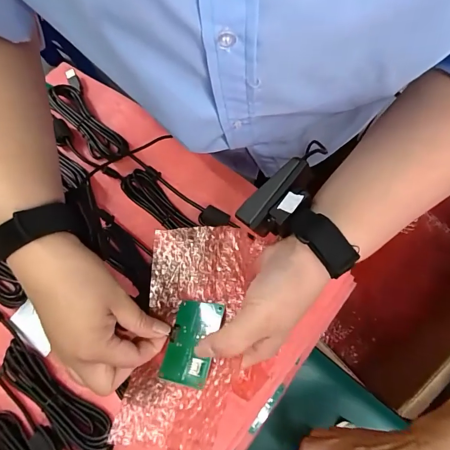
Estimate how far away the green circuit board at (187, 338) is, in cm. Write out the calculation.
Edge pixels: (203, 302), (180, 384)
Real size ≈ 7.4 cm
Apparent size = √((203 − 180)² + (384 − 302)²) = 85 px
Focal length ≈ 350 px
Distance from the camera = focal length × real size / apparent size = 350 × 7.4 / 85 = 30.5 cm
